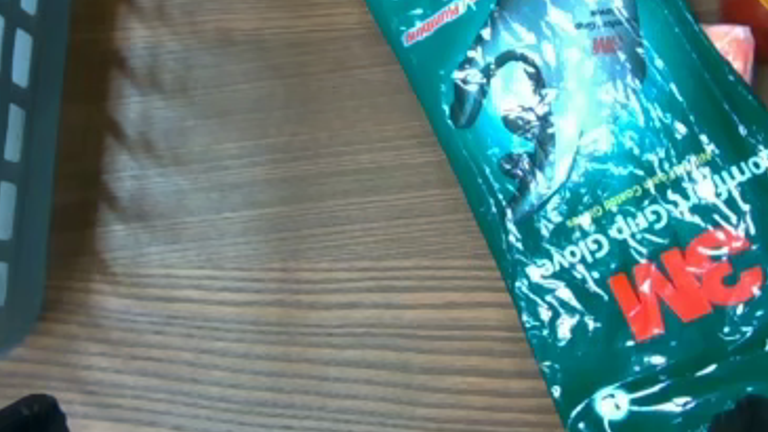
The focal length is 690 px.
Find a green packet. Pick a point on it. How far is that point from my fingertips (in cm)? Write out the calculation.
Where the fingertips would meet: pixel (395, 431), depth ≈ 9.5 cm
Green packet: pixel (701, 285), depth ≈ 27.2 cm
Forward = object depth − fingertip depth = 27.2 − 9.5 = 17.7 cm
Right of the fingertips ≈ 12.1 cm
Down from the fingertips ≈ 0.5 cm
Distance = √(forward² + right² + down²) = √(17.7² + 12.1² + 0.5²) = 21.4 cm
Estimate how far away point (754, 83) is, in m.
0.323
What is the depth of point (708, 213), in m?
0.272
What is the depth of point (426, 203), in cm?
33.6
